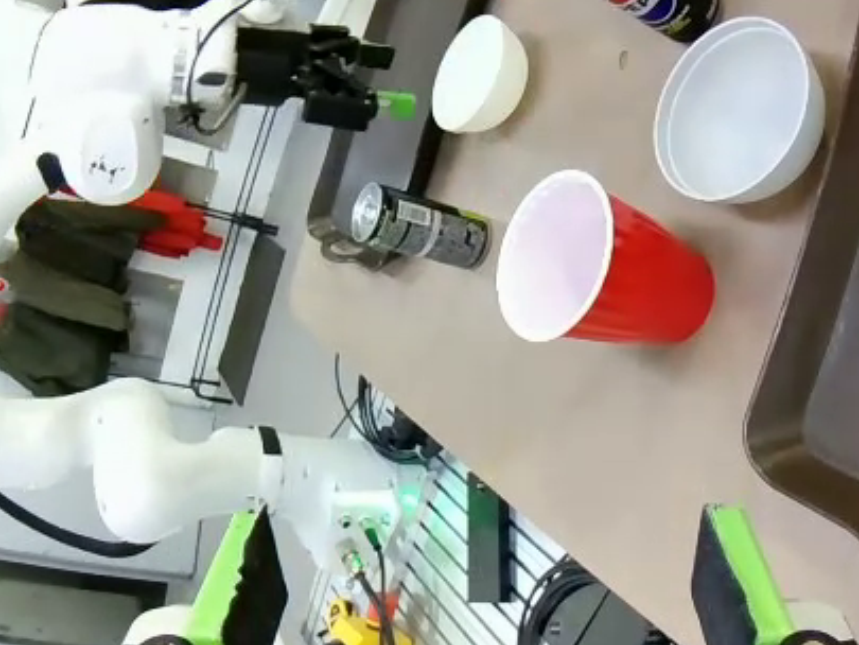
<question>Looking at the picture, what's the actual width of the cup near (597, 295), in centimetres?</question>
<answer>8.3</answer>
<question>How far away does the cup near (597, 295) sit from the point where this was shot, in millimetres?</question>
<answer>392</answer>
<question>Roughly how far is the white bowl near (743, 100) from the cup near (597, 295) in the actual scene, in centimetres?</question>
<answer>17.7</answer>
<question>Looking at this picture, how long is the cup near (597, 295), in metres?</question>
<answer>0.125</answer>
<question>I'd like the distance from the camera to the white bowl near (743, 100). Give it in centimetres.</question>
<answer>45.6</answer>
